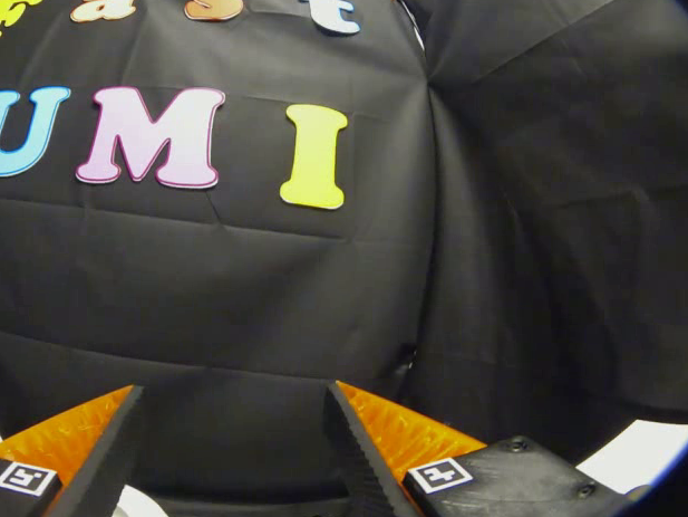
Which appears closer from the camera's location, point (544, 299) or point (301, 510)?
point (544, 299)

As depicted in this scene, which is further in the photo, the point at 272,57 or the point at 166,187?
the point at 272,57

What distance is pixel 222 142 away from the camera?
82.2 cm

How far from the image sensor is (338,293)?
86.3 cm

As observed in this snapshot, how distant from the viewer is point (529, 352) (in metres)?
0.67

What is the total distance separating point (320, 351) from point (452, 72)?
91.9 centimetres

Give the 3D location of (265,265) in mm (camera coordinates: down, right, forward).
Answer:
(18, -175, 814)

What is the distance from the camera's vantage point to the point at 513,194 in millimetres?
740

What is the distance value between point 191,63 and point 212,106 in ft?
0.66

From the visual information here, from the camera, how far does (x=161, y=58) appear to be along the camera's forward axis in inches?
31.67

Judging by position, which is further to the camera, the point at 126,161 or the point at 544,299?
the point at 126,161

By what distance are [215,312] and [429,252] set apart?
0.56m

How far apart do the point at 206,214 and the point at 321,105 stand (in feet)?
1.52

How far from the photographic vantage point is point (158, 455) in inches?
26.36

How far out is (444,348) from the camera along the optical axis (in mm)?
858

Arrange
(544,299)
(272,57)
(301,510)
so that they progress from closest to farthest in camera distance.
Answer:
(544,299) → (301,510) → (272,57)

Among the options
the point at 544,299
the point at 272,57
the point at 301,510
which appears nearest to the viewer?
the point at 544,299

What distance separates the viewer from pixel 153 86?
0.79m

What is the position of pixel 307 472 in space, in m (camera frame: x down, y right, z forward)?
(0.622, -0.047, 0.780)

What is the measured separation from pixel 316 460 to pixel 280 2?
1.56 metres

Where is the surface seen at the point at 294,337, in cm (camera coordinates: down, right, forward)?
(20.8, -10.6, 81.7)

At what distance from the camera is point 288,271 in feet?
2.72

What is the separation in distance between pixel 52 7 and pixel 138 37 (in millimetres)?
491
